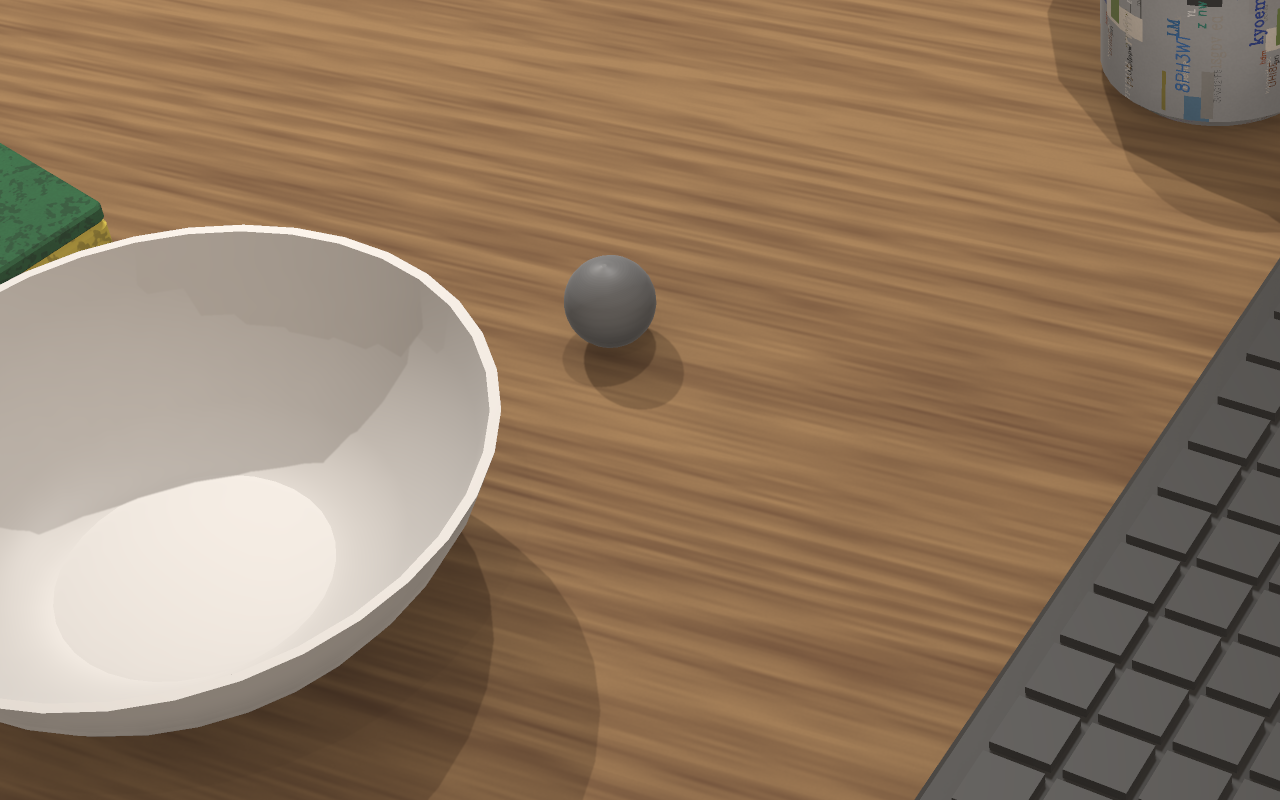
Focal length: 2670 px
### In terms of distance from the camera, by what margin does pixel (75, 172) exceed pixel (694, 636)? [meters] Digits only.
0.186

### Please report the distance between the lens and the ball at (610, 301). [meters] Digits only.
0.757

### Can you estimate how far the bowl at (222, 469) is from pixel (75, 172)? [meters] Digits only.
0.169

### What's the distance to the bowl at (222, 469) from the camera position? [meters] Digits only.
0.750

### How far into the scene is pixel (568, 469), counting from the camera? [meters] Digits only.
0.740

### Checking: how far is pixel (72, 327) from my camera right now? [meters] Digits only.
0.755

